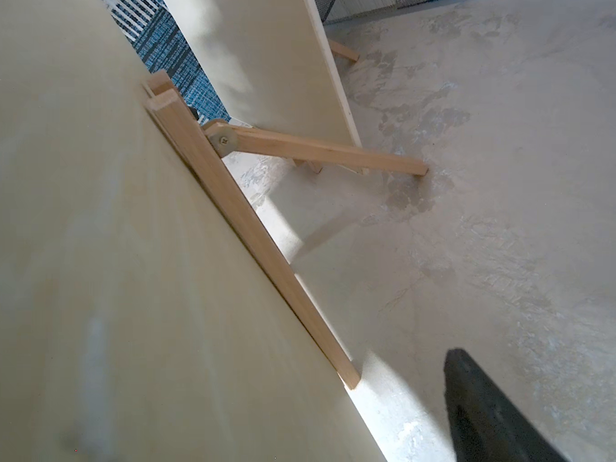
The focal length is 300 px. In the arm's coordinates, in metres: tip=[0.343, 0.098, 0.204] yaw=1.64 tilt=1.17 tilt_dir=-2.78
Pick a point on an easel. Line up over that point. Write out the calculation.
Easel: at (203, 144)
Where the gripper would land: (489, 397)
Error right in the picture ≈ -0.079 m
Error up in the picture ≈ 0.103 m
Picture right, in the arm's axes = (cos(yaw), sin(yaw)) = (cos(1.64), sin(1.64)) = (-0.069, 0.998)
Picture up, in the arm's axes = (-sin(yaw), cos(yaw)) = (-0.998, -0.069)
Move = error right * picture right + error up * picture up = -0.079 * (-0.069, 0.998) + 0.103 * (-0.998, -0.069) = (-0.097, -0.086) m
New position = tip + move = (0.343, 0.098) + (-0.097, -0.086) = (0.246, 0.012) m
Length of the move = sqrt((-0.097)^2 + (-0.086)^2) = 0.130 m
Lined up before the move (within 0.02 m)? 0.130 >= 0.02, so no
